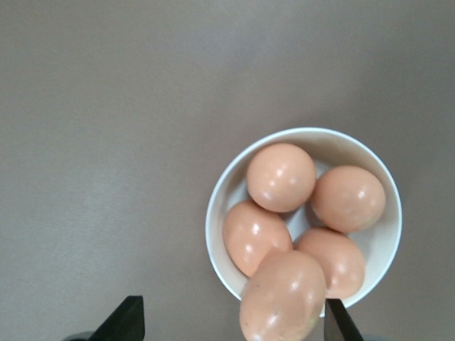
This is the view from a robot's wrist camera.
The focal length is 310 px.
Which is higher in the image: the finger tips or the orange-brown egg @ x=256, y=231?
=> The orange-brown egg @ x=256, y=231.
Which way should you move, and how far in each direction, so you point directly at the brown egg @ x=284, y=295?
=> 2.5 centimetres right, 0.4 centimetres up.
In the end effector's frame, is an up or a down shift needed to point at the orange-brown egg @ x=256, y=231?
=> Up.
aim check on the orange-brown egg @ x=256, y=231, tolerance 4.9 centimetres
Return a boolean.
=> True
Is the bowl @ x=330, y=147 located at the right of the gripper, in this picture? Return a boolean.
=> True
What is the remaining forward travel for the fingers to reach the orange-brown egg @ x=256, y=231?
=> 2.7 centimetres.
